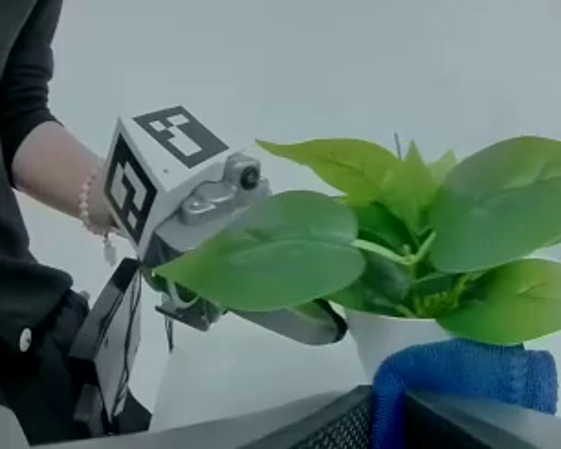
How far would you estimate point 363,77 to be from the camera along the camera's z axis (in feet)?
2.672

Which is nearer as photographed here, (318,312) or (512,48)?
(318,312)

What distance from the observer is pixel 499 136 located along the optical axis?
0.897m

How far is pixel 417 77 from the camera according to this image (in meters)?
0.836

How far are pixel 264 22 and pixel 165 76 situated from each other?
1.022 feet

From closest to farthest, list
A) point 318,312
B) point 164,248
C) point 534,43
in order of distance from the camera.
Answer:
point 318,312
point 164,248
point 534,43

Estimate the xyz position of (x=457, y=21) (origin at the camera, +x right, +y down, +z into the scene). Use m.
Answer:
(0.616, -0.854, 0.835)

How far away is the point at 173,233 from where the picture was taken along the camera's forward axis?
17.8 centimetres

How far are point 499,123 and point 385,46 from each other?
0.592 metres

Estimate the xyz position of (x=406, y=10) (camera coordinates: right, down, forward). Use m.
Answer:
(0.374, -0.794, 0.813)

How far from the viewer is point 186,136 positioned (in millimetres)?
199

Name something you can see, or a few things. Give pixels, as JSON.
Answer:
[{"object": "lowest leaves", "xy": [549, 294]}]

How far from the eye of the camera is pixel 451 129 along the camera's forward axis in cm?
86.6

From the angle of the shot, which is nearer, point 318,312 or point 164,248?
point 318,312

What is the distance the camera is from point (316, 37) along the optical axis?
0.791 m

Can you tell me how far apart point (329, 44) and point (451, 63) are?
490 mm

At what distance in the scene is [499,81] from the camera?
87.5 centimetres

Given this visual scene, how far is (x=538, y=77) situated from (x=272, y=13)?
127.0 centimetres
